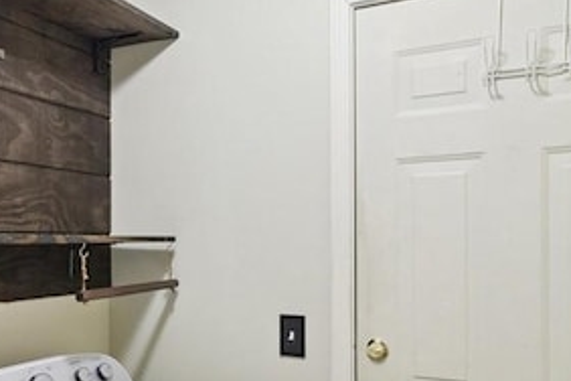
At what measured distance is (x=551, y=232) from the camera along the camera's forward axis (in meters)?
1.74

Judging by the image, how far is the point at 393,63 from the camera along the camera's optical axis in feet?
6.28

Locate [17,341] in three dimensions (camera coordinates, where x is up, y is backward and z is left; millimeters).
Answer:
(-423, -1733, 760)

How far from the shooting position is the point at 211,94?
208 cm

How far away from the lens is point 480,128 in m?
1.82

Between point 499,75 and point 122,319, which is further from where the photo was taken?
point 122,319

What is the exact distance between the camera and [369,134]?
191 cm

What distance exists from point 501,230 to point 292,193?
1.85 ft

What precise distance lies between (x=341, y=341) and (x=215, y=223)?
0.53 metres

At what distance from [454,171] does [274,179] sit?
494mm

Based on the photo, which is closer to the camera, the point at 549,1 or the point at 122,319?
the point at 549,1

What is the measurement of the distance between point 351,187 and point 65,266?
0.90 meters

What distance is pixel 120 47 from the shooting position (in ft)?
7.25

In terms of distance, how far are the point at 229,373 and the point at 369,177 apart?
2.38 ft

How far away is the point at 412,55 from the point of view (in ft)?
6.24

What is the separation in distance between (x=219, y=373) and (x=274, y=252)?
1.39 feet

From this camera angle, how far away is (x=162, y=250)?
210 cm

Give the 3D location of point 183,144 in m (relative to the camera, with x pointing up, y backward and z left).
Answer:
(0.14, -2.10, 0.33)

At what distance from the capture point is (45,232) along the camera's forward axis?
1.87 m

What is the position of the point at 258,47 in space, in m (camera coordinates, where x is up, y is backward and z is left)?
(0.42, -2.04, 0.09)
